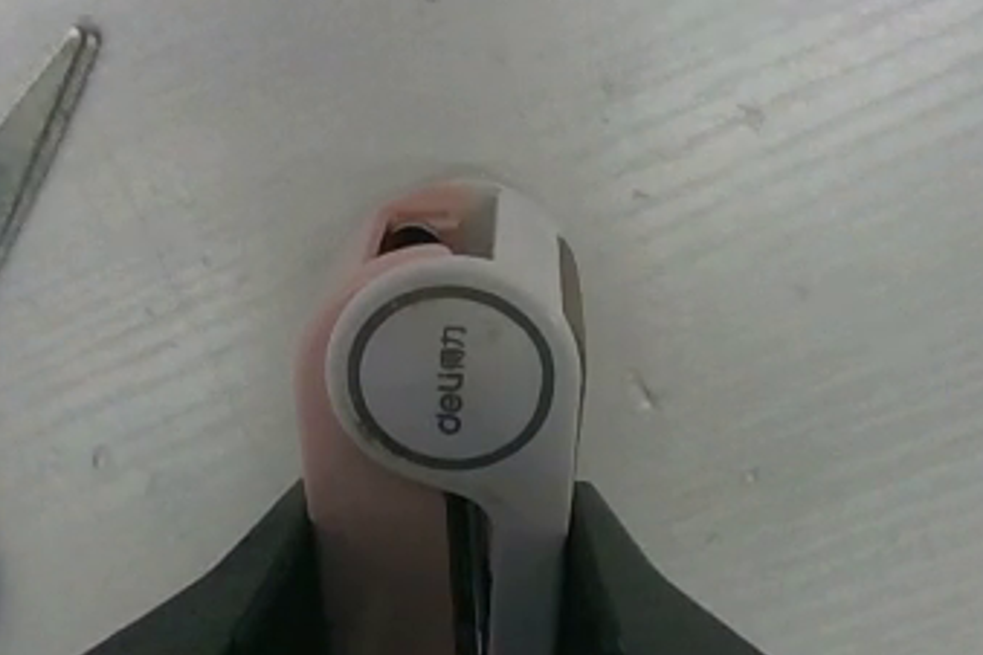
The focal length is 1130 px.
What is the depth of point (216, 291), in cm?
14.0
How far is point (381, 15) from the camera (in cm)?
12.6
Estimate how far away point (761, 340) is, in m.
0.145
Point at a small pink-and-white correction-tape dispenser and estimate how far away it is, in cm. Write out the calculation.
Position in the image: (439, 369)
Endpoints: (303, 449), (575, 449)
Span in the image = 575 - 303 = 272 px
True span: about 2.9 cm
Depth = focal length * true span / span in the image = 1130 * 2.9 / 272 = 12.0 cm
